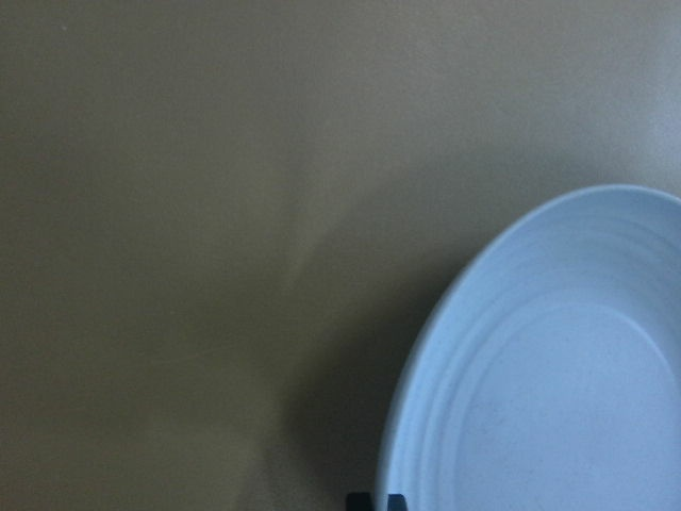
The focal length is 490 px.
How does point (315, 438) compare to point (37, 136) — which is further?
point (315, 438)

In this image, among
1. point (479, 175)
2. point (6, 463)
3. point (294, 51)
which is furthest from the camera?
point (479, 175)

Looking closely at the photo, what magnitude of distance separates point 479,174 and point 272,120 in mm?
89

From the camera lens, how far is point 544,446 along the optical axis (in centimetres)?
20.5

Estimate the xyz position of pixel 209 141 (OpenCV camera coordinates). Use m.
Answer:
(-0.047, -0.041, 0.175)

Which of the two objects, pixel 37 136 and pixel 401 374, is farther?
pixel 401 374

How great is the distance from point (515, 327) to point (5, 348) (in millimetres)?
182

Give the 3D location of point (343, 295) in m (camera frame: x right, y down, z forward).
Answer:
(0.001, 0.014, 0.190)

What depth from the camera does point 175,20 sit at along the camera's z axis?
172 mm

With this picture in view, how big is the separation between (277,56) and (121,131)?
0.201 feet

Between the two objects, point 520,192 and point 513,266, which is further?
point 520,192

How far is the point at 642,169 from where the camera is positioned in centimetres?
23.6

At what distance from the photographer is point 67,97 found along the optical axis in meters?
0.16

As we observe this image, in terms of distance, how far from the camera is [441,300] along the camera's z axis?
187mm

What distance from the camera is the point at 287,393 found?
0.18 m

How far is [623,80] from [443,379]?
167 millimetres

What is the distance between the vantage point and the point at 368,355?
19.3 cm

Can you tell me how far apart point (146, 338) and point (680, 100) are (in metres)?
0.27

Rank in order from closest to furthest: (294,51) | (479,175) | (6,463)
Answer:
1. (6,463)
2. (294,51)
3. (479,175)

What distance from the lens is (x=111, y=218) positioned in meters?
0.17

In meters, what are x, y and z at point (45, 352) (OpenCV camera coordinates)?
(-0.095, 0.030, 0.159)

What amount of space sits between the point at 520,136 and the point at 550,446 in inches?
5.19

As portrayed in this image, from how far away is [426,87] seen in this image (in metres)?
0.20
